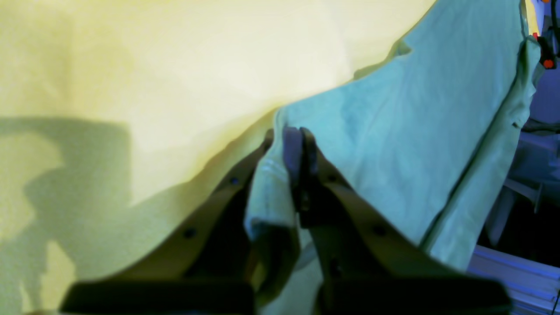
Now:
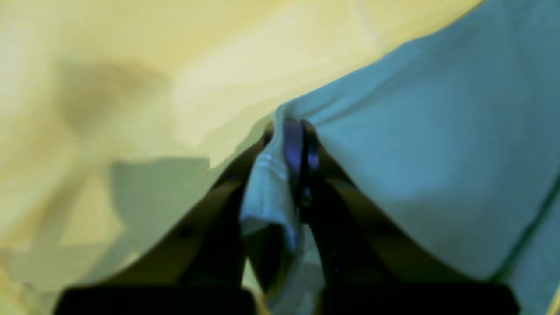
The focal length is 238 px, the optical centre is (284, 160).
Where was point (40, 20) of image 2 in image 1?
out of view
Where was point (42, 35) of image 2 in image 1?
out of view
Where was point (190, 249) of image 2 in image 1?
on the gripper
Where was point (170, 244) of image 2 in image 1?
on the gripper
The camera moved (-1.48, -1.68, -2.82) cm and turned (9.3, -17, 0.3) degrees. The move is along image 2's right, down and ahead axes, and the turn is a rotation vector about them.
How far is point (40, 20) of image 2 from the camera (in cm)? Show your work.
Match in image 1: out of view, so can't triangulate
Depth by eye ≈ 9.9 cm
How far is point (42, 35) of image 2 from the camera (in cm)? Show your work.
Match in image 1: out of view, so can't triangulate
Depth by eye ≈ 9.9 cm
